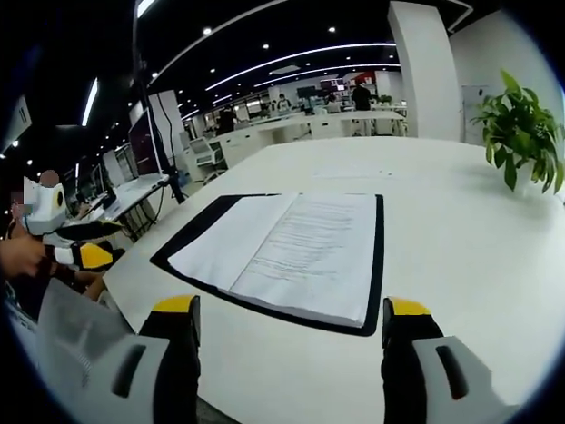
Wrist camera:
<question>Distance of the surface at <354, 296> from the lens? Tell me briefly.</question>
<answer>Looks like 8 inches.</answer>
<question>Ranking the surface at <447, 273> and the surface at <341, 123> by distance from the camera, which comes out farther? Tell me briefly.</question>
<answer>The surface at <341, 123> is the more distant one.</answer>
<question>Let me know the depth of the surface at <271, 255>. Tell me briefly.</question>
<answer>That's 12 inches.</answer>
